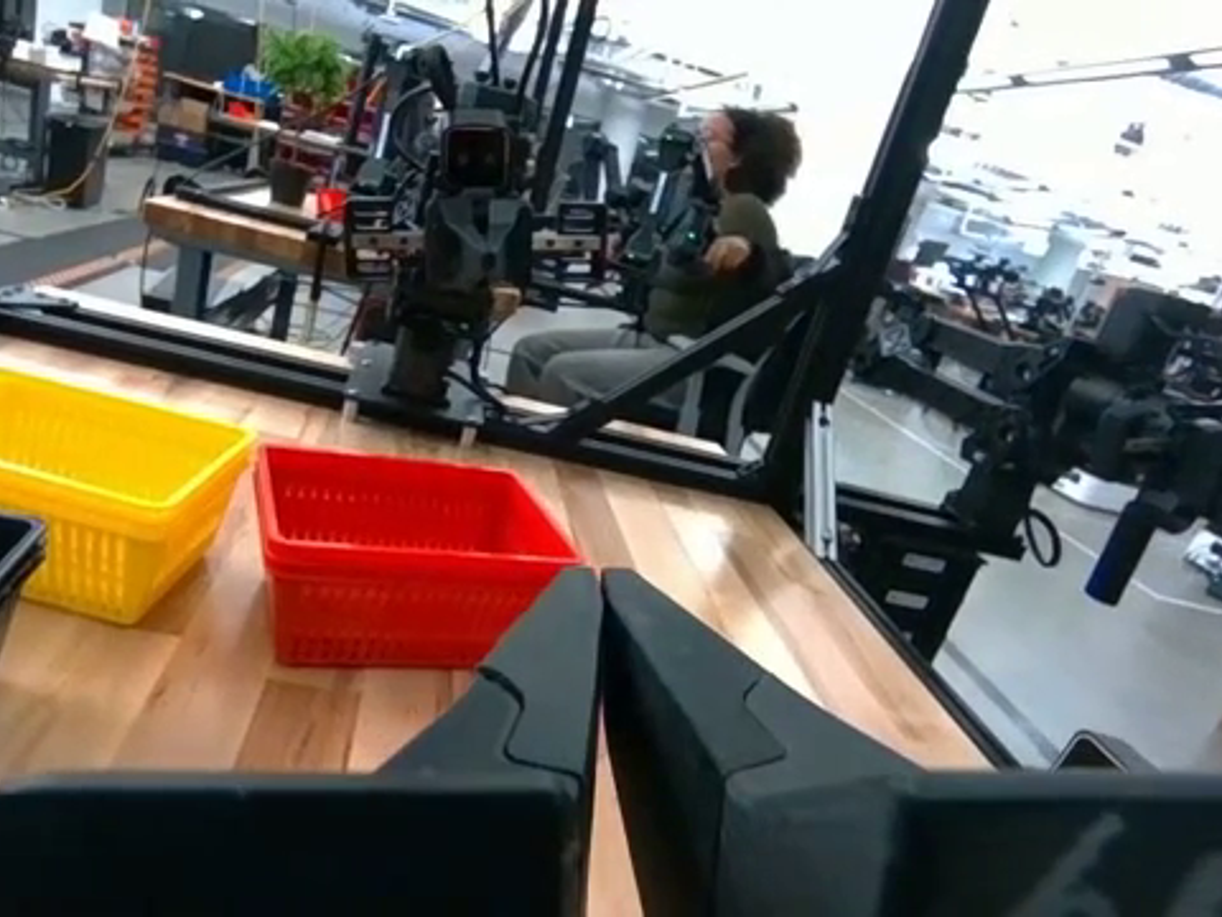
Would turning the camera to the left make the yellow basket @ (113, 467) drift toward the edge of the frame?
No.

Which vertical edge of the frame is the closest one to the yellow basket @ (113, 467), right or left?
Left.

